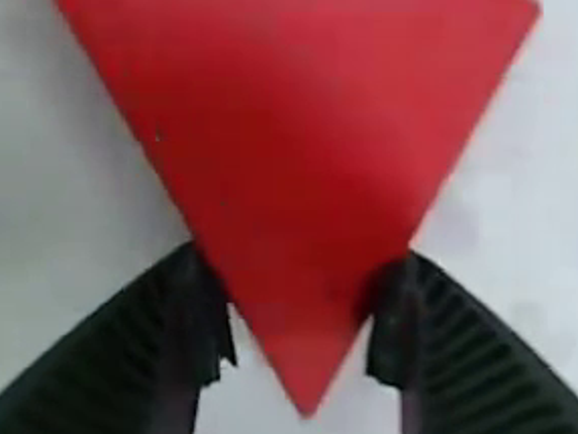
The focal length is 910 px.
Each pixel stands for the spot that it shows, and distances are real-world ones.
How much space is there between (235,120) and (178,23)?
0.014m

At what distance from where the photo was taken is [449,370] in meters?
0.102

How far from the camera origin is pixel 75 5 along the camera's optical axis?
0.108 meters

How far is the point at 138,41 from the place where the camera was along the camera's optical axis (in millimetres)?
109

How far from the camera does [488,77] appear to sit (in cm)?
11.0

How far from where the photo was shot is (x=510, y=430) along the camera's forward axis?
9.3 centimetres

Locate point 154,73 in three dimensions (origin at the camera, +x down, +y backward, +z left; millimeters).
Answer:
(-18, -111, 16)

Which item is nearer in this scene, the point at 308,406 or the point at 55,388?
the point at 55,388

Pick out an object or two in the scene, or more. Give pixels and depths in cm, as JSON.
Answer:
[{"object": "red triangle", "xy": [259, 59], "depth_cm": 10.9}]

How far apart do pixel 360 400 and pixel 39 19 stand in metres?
0.070

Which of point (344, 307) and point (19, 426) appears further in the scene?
point (344, 307)

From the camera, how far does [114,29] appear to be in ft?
0.356

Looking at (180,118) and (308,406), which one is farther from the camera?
(308,406)

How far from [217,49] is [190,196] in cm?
2.0

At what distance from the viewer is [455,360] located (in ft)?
0.340

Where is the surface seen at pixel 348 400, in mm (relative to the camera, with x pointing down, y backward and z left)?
(27, -137, -9)

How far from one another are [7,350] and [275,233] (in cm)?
4.7

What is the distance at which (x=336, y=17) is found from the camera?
0.106 meters
